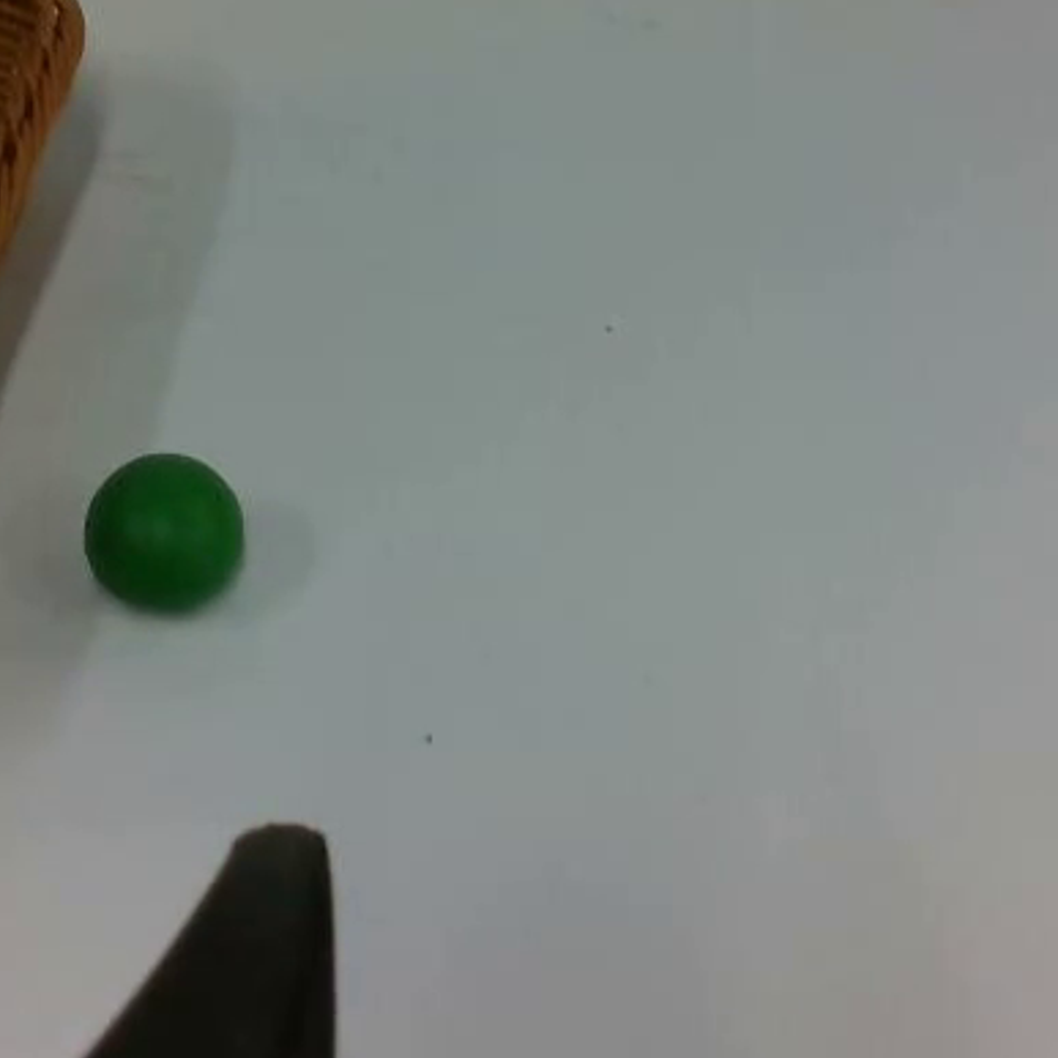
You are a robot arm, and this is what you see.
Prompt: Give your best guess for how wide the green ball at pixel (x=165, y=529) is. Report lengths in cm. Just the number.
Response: 4

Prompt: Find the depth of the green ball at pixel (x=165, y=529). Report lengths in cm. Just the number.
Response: 44

